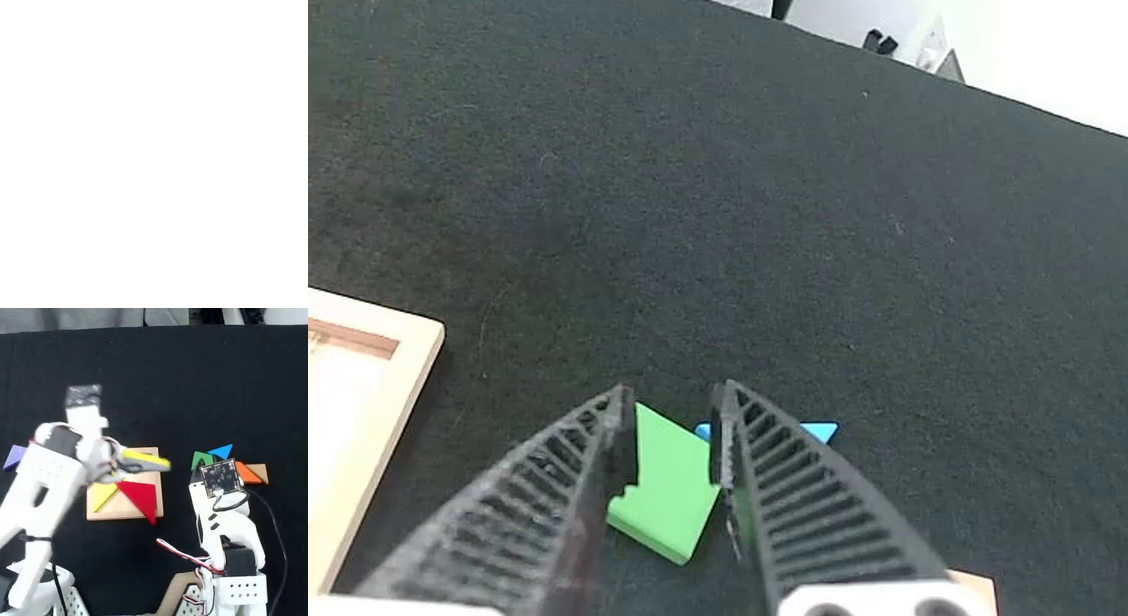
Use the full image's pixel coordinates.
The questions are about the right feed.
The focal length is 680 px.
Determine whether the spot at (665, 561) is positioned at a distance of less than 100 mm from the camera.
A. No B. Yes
A
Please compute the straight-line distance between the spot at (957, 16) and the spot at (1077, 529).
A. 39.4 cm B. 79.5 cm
B
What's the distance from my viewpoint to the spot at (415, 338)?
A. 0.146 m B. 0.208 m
B
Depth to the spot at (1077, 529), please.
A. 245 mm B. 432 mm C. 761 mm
A
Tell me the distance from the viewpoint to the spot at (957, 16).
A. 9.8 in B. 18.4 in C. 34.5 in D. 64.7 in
C
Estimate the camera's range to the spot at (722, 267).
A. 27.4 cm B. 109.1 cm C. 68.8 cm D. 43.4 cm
A
